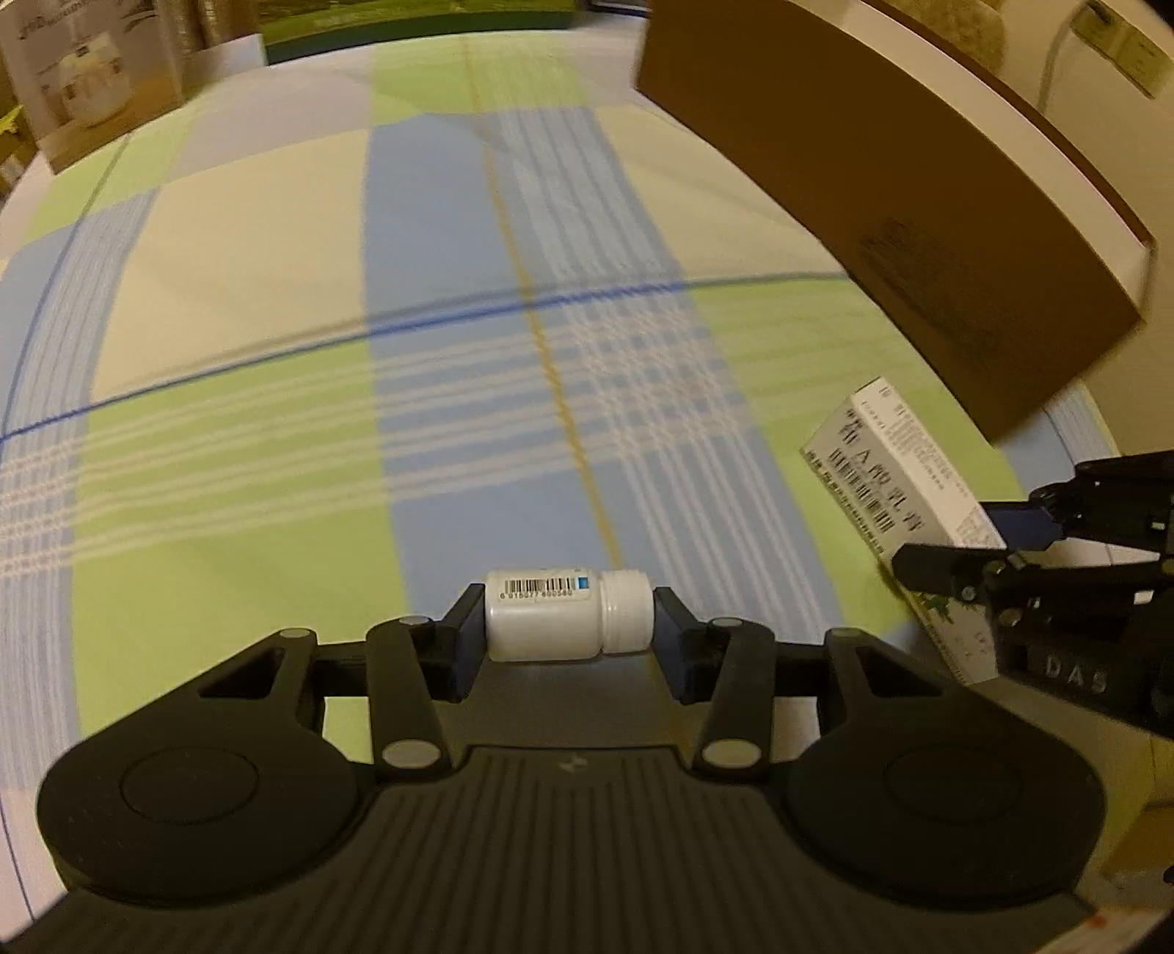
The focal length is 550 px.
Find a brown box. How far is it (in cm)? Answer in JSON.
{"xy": [947, 197], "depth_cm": 18.5}
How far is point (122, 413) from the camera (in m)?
0.178
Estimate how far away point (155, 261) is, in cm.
21.3
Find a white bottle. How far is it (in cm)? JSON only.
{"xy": [564, 610], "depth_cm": 13.4}
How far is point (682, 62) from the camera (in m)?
0.273
